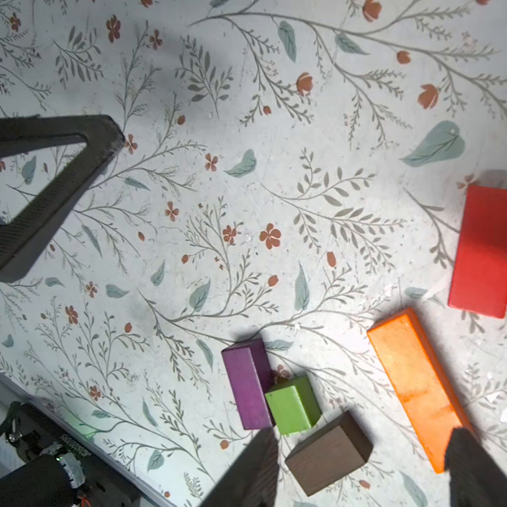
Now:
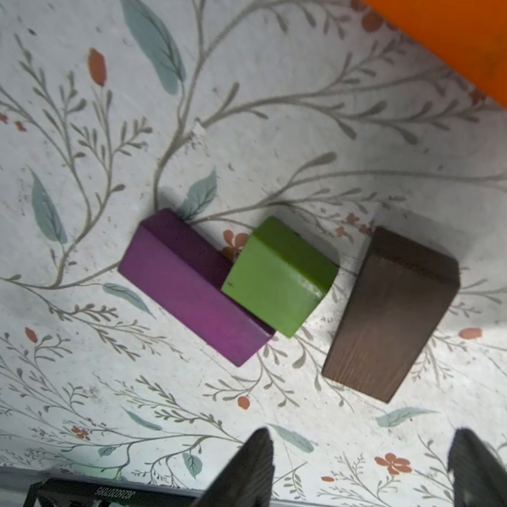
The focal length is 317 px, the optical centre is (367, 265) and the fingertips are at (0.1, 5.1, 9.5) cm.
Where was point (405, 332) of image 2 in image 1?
[335, 467]
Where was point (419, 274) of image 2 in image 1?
[353, 446]
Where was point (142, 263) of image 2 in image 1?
[236, 358]
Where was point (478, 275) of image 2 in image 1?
[379, 459]
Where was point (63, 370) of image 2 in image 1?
[126, 355]
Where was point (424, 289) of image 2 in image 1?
[352, 454]
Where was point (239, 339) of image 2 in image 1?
[255, 418]
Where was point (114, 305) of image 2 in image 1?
[195, 350]
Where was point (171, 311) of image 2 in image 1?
[230, 380]
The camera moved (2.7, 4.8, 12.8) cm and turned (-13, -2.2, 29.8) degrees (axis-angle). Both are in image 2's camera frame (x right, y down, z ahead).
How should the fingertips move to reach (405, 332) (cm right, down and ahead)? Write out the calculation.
Same point in image 1: (335, 467)
Lens distortion: small, but non-square pixels can throw off triangulation
Depth ~ 10.6 cm
Right of the camera = (x - centre x) * depth / focal length = (405 - 367) * 10.6 / 317 = 1.3 cm
Down from the camera = (y - centre y) * depth / focal length = (332 - 265) * 10.6 / 317 = 2.2 cm
From the fingertips = (right, down, depth) - fingertips = (1.3, 2.2, 10.6) - (0.1, 5.1, 9.5) = (1.2, -2.9, 1.1) cm
Between the fingers? no
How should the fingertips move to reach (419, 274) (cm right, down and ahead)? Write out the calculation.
Same point in image 1: (353, 446)
Lens distortion: small, but non-square pixels can throw off triangulation
Depth ~ 9.5 cm
Right of the camera = (x - centre x) * depth / focal length = (419 - 367) * 9.5 / 317 = 1.6 cm
Down from the camera = (y - centre y) * depth / focal length = (274 - 265) * 9.5 / 317 = 0.3 cm
From the fingertips = (right, down, depth) - fingertips = (1.6, 0.3, 9.5) - (0.1, 5.1, 9.5) = (1.5, -4.8, 0.0) cm
Between the fingers? no
